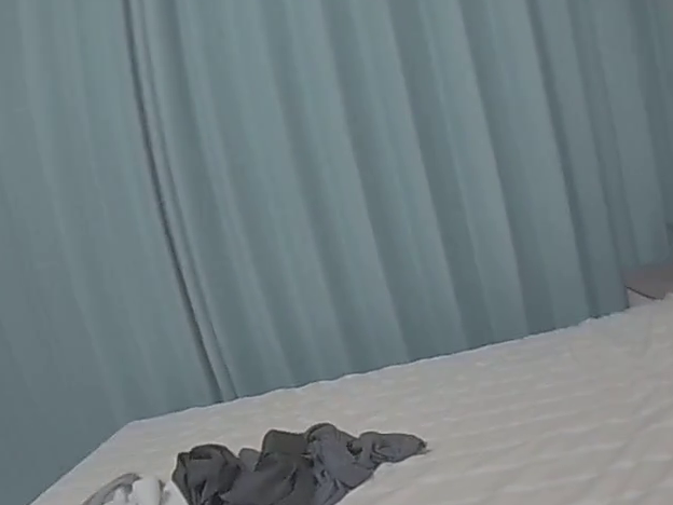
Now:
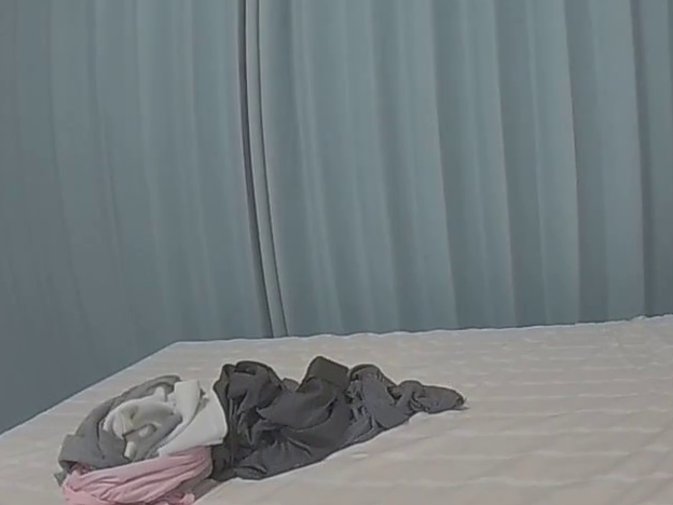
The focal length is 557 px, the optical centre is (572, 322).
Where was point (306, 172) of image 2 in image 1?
[229, 225]
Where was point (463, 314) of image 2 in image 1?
[410, 342]
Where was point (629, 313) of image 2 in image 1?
[575, 316]
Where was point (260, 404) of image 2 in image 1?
[221, 488]
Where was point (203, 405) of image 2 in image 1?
[165, 500]
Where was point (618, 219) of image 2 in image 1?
[550, 222]
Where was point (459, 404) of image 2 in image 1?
[421, 448]
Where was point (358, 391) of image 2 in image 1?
[318, 453]
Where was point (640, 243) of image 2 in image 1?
[575, 243]
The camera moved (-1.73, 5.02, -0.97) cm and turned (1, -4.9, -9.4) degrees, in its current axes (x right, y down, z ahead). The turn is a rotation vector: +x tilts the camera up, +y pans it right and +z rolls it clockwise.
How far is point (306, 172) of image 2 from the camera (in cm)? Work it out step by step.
In image 1: (229, 225)
Lens distortion: too large to triangulate
Depth: about 163.5 cm
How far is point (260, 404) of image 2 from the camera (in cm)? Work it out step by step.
In image 1: (221, 488)
Lens distortion: too large to triangulate
Depth: about 74.8 cm
